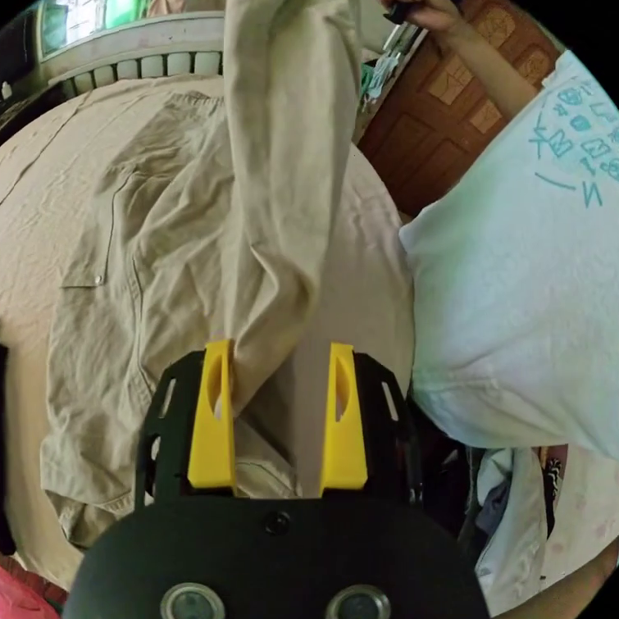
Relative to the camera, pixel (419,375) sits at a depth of 12.2 inches.
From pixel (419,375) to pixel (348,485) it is 11.7 inches.
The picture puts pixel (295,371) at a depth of 10.0 inches.
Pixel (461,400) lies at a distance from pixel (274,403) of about 9.2 inches.
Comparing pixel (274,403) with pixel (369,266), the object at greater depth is pixel (369,266).
